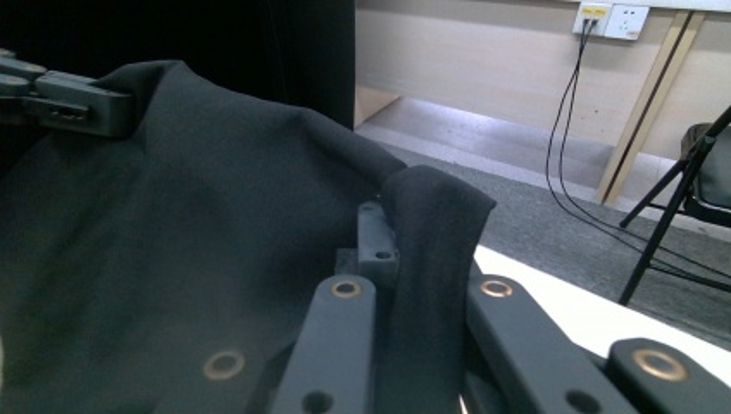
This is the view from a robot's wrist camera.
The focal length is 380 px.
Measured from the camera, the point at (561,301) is 340 mm away.
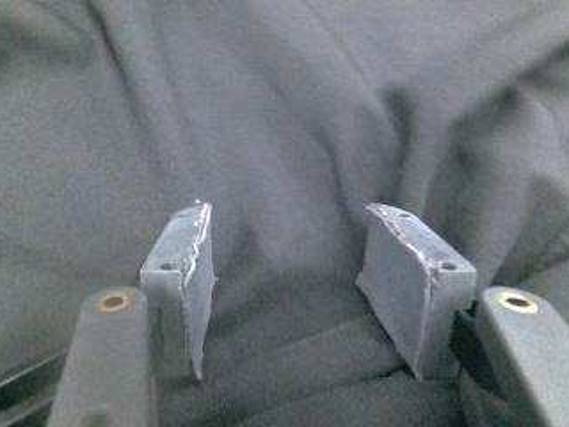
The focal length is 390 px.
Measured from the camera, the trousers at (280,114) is 156 mm away.
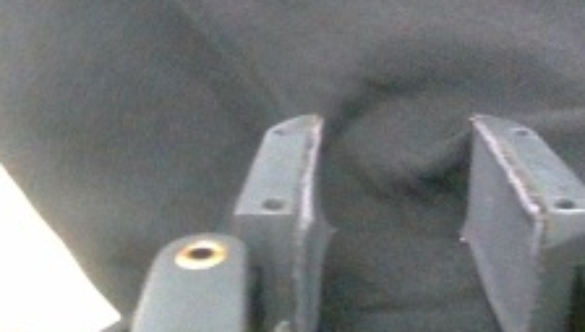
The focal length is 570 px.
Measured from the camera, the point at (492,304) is 91 mm away.
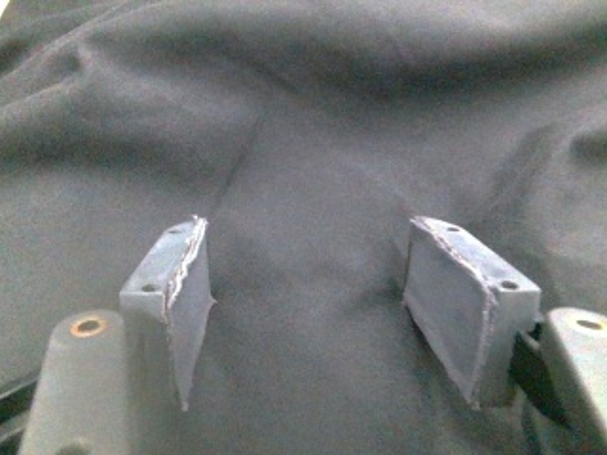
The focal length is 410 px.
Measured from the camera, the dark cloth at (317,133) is 168 mm away.
